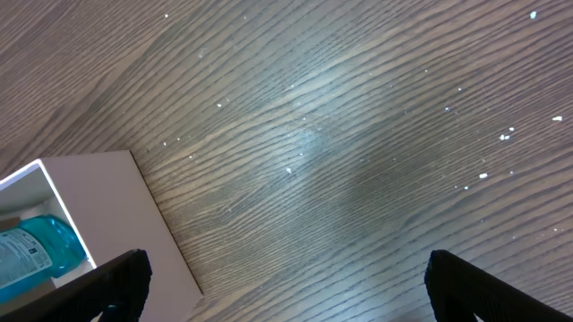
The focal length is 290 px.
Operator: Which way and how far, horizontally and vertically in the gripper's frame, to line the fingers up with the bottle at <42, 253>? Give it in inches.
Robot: 10.3 inches to the left and 5.9 inches down.
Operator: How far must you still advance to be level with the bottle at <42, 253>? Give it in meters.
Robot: 0.166 meters.
